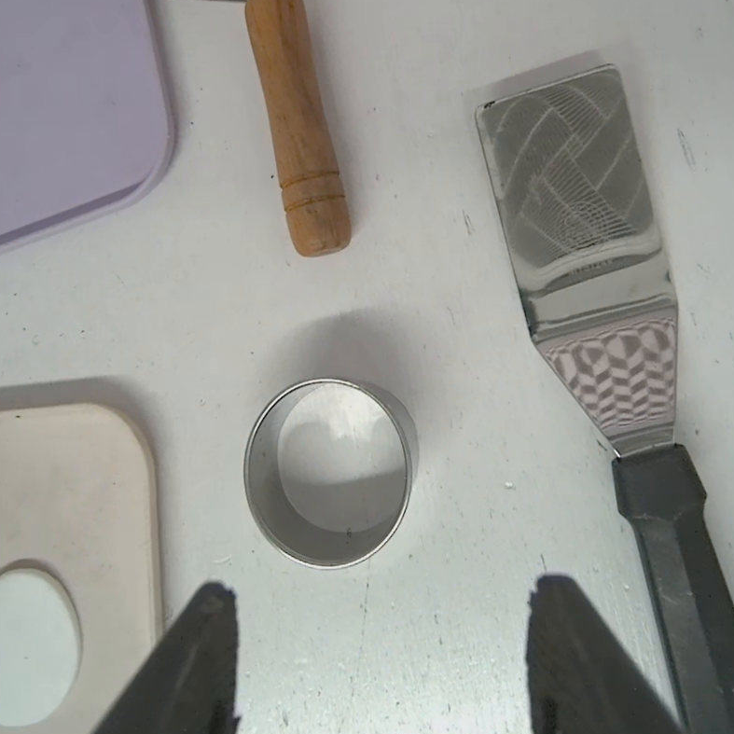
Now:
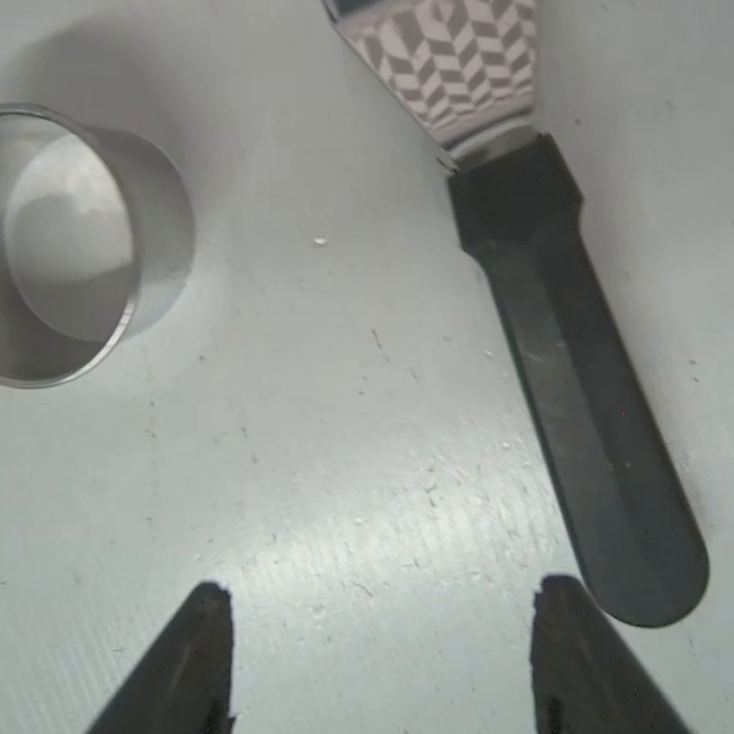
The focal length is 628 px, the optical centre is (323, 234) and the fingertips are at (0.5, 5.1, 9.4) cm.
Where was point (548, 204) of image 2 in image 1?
[685, 495]
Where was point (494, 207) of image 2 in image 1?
[647, 491]
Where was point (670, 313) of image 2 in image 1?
out of view
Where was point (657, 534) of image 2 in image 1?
out of view
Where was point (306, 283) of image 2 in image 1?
[495, 513]
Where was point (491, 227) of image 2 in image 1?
[645, 504]
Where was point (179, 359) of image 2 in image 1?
[393, 554]
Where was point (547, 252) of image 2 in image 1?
[682, 527]
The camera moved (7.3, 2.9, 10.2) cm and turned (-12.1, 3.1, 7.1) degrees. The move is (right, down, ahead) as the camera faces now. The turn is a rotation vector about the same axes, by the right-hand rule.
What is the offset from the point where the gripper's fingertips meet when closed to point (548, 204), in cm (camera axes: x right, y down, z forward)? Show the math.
Same point in image 1: (685, 495)
Lens distortion: small, but non-square pixels can throw off triangulation
Depth by eye ≈ 15.3 cm
Right of the camera = (x - centre x) × depth / focal length = (548 - 323) × 15.3 / 628 = 5.5 cm
Down from the camera = (y - centre y) × depth / focal length = (204 - 234) × 15.3 / 628 = -0.7 cm
Offset = (right, down, depth) - fingertips = (5.5, -0.7, 15.3) - (0.5, 5.1, 9.4) = (5.0, -5.8, 5.9) cm
Between the fingers? no
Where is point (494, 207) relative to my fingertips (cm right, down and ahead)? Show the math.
Same point in image 1: (647, 491)
Lens distortion: small
Without the rotation = (647, 491) rotated by (12.1, -3.1, -7.1) degrees = (608, 307)
Shift in x = 608 - 494 = 114 px
Pixels from centre = 608 - 323 = 285 px
Depth = (focal length × move right - pixels from centre × move ahead) / shift = (628 × 7.3 - 285 × 10.2) / 114 = (4584.4 - 2907) / 114 = 1677.4 / 114 = 14.7 cm
Right of the camera = (x - centre x) × depth / focal length = (494 - 323) × 14.7 / 628 = 4.0 cm
Down from the camera = (y - centre y) × depth / focal length = (207 - 234) × 14.7 / 628 = -0.6 cm
Offset = (right, down, depth) - fingertips = (4.0, -0.6, 14.7) - (0.5, 5.1, 9.4) = (3.5, -5.7, 5.3) cm
Between the fingers? no
